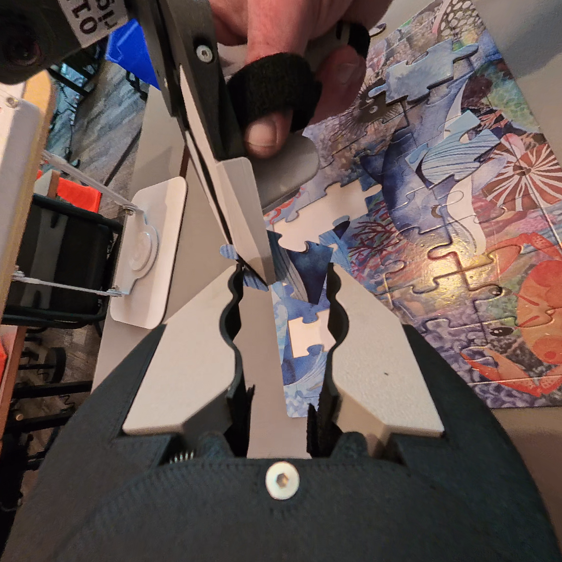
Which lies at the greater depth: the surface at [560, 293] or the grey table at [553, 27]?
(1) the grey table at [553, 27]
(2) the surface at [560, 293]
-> 1
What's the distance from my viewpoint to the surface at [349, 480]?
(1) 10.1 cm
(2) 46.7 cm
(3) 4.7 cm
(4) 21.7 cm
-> 3
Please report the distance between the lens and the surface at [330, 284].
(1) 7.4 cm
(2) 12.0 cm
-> 2
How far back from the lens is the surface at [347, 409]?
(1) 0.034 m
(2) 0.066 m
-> 2
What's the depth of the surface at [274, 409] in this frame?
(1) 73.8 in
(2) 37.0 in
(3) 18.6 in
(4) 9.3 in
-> 4
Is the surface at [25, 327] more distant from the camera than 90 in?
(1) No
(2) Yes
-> 1
